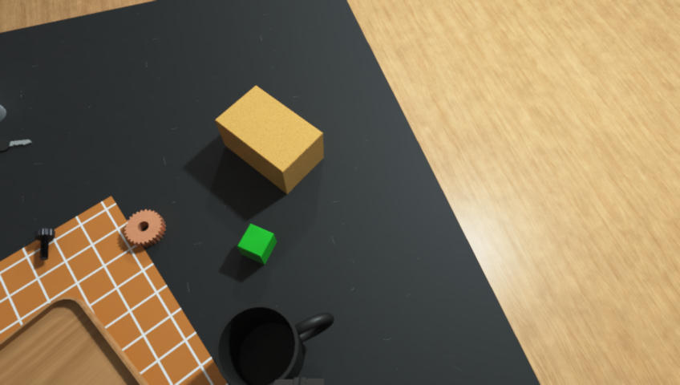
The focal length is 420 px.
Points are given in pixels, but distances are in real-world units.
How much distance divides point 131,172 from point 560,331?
1.292 m

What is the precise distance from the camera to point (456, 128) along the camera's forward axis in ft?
5.266

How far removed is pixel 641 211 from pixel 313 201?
145.5 cm

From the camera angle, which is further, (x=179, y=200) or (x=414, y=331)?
(x=179, y=200)

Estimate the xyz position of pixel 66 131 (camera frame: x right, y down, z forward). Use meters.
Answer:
(-0.362, -0.081, 0.551)

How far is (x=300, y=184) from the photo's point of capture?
523 millimetres

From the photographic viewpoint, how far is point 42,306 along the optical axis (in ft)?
1.478

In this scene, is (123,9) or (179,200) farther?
(123,9)

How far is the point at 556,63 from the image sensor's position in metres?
1.762

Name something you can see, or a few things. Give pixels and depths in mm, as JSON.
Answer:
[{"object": "cube", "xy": [257, 244], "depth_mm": 456}, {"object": "bolt", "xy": [44, 240], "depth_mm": 471}, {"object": "box", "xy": [271, 138], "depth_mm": 484}, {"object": "gear", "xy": [142, 222], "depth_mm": 484}, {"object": "key", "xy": [9, 143], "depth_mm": 537}]

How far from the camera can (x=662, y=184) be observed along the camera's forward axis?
1514 millimetres

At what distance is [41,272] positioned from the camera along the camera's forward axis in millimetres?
467

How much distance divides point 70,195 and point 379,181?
0.382 m

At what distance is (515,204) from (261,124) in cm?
121.3

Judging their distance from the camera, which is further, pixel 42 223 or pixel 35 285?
pixel 42 223

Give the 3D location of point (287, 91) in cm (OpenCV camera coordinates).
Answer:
(-7.4, -14.4, 58.7)

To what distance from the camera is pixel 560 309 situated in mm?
1310

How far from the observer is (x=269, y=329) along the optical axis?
0.442m
